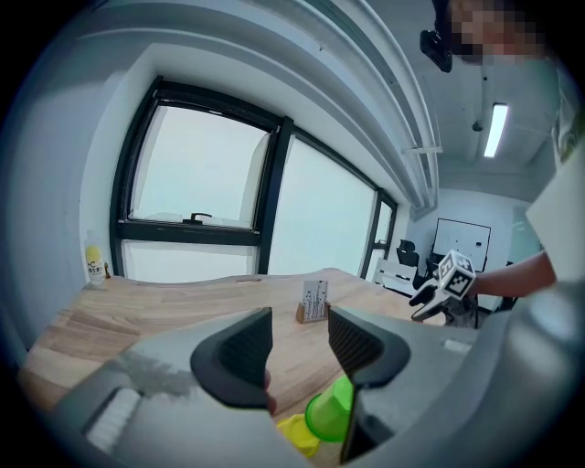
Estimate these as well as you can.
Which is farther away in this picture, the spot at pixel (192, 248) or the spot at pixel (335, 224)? the spot at pixel (335, 224)
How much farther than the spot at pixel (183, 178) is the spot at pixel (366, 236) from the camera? 1.239 meters
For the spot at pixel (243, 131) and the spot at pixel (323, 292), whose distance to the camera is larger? the spot at pixel (243, 131)
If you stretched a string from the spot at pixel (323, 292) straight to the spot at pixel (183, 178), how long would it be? 0.930 meters
